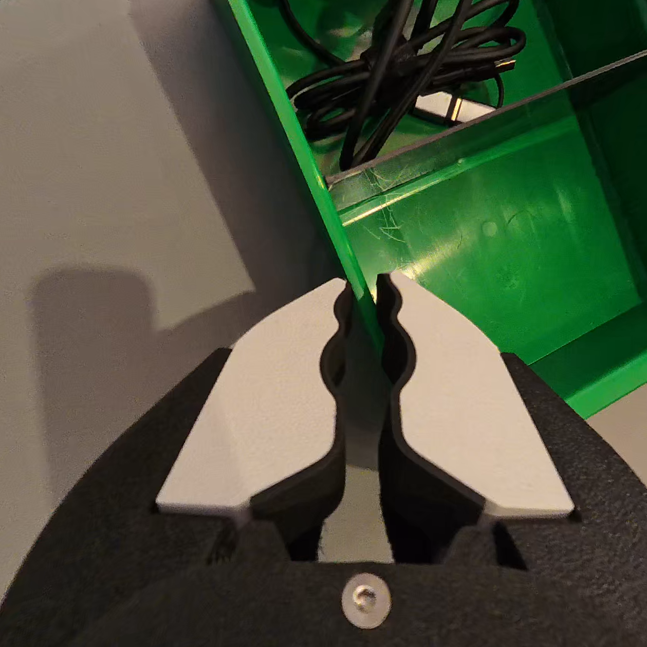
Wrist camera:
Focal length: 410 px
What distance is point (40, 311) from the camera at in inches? 8.4
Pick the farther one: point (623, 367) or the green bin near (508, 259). green bin near (508, 259)
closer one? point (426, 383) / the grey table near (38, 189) point (426, 383)
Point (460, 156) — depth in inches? 8.5
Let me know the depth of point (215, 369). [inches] 3.7
